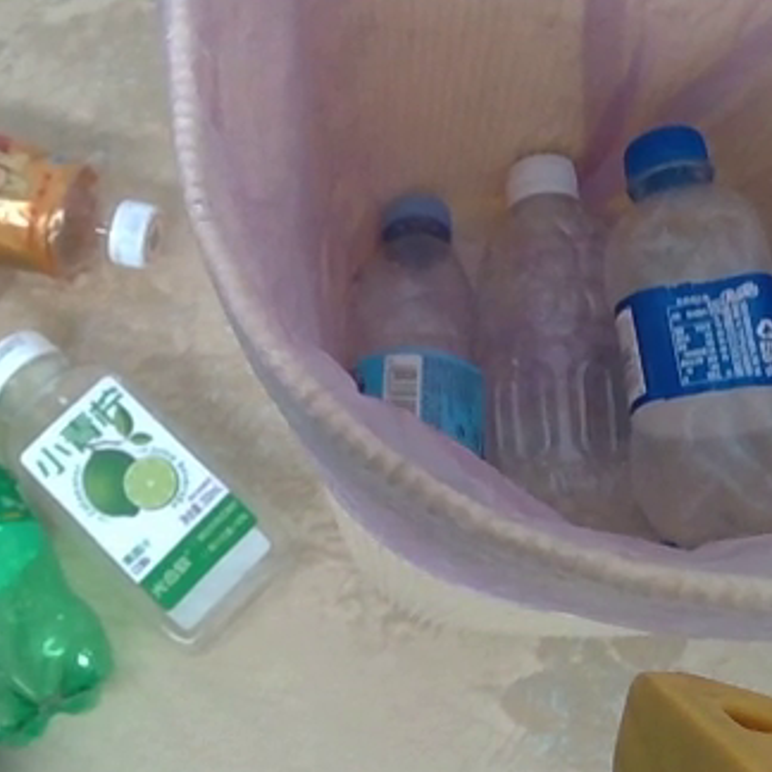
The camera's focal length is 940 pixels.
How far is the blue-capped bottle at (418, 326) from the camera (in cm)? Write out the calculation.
Real size ≈ 5.3 cm
Opposite edges: (347, 334), (475, 320)
Size in pixels = √((475 - 347)² + (334 - 320)²) = 129 px
Distance from the camera = focal length · real size / size in pixels = 940 · 5.3 / 129 = 38.6 cm
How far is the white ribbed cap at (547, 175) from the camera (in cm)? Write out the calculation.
Real size ≈ 2.8 cm
Opposite edges: (509, 183), (574, 171)
Size in pixels = √((574 - 509)² + (183 - 171)²) = 66 px
Distance from the camera = focal length · real size / size in pixels = 940 · 2.8 / 66 = 39.9 cm
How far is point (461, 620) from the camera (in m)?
0.392
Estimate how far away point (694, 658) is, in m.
0.384
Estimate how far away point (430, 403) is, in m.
0.351
